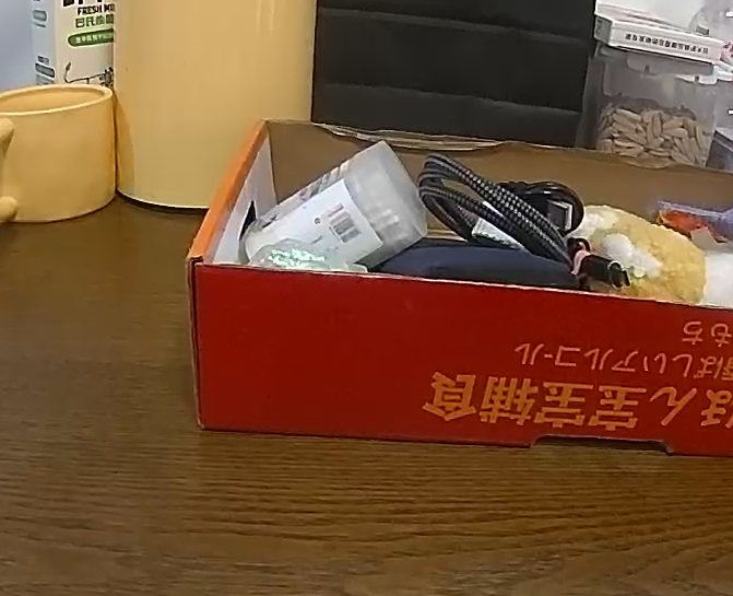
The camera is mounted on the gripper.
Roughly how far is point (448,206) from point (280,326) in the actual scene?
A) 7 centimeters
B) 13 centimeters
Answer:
B
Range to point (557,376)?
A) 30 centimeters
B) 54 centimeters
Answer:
A
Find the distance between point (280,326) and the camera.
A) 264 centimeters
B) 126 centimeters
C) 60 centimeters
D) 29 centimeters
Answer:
D
